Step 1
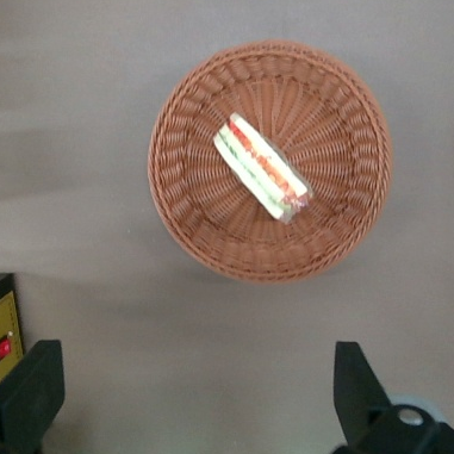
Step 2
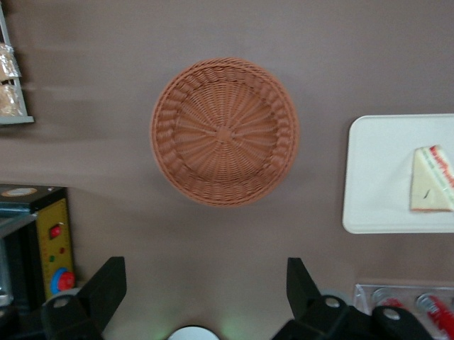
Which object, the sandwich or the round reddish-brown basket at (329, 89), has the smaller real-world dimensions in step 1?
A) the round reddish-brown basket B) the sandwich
B
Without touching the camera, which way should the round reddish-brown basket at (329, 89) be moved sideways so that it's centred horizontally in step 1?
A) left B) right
A
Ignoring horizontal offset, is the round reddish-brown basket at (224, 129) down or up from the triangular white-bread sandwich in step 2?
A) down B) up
B
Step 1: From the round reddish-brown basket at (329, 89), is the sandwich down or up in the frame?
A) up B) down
B
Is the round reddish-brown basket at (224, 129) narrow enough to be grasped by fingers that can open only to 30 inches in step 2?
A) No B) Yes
B
